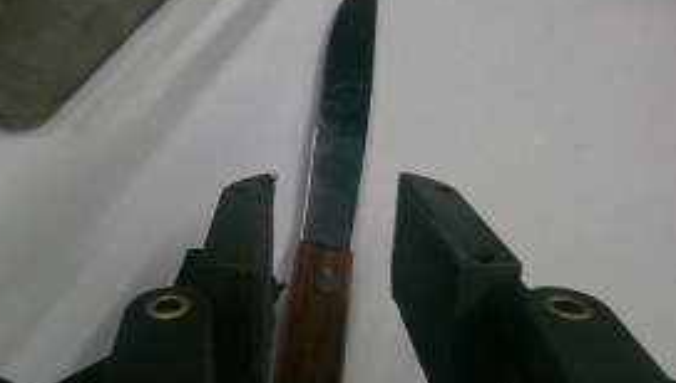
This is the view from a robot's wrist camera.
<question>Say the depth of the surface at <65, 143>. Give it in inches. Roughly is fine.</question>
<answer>5</answer>
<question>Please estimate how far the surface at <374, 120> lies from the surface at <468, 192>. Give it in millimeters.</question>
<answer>34</answer>
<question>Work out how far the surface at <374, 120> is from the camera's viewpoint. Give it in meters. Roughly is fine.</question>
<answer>0.16</answer>
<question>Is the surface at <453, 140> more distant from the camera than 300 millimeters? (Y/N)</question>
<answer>N</answer>
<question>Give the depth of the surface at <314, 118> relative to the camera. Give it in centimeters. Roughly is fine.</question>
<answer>16</answer>
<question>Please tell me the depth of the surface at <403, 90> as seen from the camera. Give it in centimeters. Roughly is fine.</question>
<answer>17</answer>
